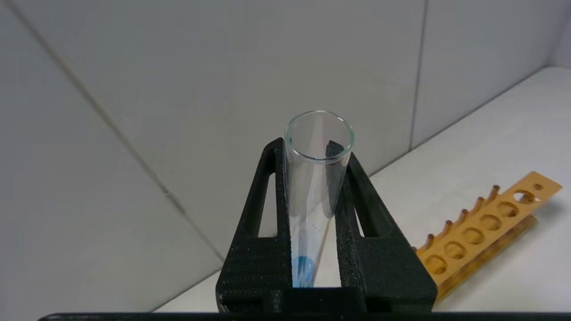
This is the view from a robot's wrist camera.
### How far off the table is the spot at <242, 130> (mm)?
The spot at <242, 130> is 223mm above the table.

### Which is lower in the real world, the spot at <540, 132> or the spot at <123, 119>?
The one that's lower is the spot at <540, 132>.

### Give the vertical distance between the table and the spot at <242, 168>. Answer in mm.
Relative to the table, the height of the spot at <242, 168> is 171mm.

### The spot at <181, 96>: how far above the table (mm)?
The spot at <181, 96> is 293mm above the table.

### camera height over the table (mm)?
The camera is 428mm above the table.

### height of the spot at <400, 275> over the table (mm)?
The spot at <400, 275> is 355mm above the table.

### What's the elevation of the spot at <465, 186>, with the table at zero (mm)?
Measured up from the table, the spot at <465, 186> is at 0mm.

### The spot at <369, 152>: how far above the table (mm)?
Measured up from the table, the spot at <369, 152> is at 60mm.

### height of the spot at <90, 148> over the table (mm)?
Relative to the table, the height of the spot at <90, 148> is 287mm.

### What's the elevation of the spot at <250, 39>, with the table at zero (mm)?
Relative to the table, the height of the spot at <250, 39> is 317mm.

